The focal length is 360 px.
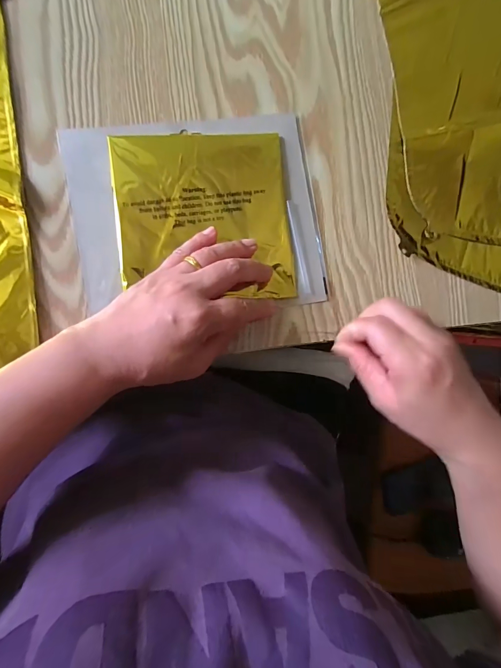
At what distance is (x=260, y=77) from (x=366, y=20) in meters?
0.119

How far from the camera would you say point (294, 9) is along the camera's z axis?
31.8cm

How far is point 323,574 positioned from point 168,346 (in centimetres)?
16.0

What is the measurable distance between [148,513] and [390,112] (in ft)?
1.284

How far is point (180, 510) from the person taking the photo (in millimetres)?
249

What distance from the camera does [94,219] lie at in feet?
0.910

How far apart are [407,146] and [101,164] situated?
268 mm

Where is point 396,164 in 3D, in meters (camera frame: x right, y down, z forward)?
(0.134, -0.155, 0.326)

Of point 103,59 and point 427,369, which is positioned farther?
point 103,59

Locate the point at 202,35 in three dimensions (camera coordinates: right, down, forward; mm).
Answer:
(-41, -253, 303)

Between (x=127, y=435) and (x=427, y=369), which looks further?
(x=127, y=435)

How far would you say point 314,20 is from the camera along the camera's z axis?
320mm

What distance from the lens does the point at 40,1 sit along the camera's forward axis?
28.3 centimetres

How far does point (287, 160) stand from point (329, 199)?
0.163ft

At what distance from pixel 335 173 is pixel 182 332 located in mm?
203

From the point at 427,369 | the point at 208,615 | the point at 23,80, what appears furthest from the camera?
the point at 23,80

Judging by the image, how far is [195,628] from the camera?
16.7cm

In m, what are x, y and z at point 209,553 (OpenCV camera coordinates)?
(-0.024, 0.127, 0.207)

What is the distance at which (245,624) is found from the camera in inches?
6.74

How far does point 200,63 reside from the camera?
30.1 cm

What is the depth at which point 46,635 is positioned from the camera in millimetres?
155

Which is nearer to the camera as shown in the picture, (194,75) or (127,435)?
(194,75)

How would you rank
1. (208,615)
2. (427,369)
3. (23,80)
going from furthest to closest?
1. (23,80)
2. (427,369)
3. (208,615)
